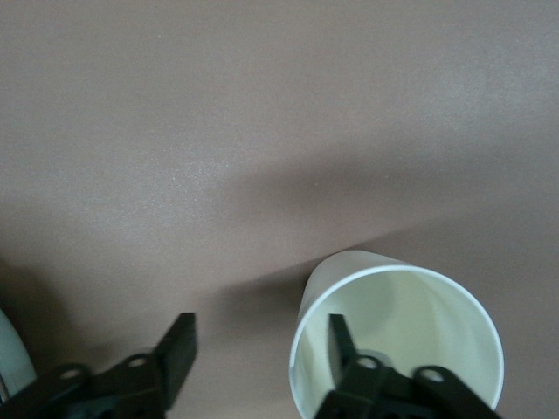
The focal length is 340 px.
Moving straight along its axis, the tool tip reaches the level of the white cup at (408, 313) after 3.5 cm.
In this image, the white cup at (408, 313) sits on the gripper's right.
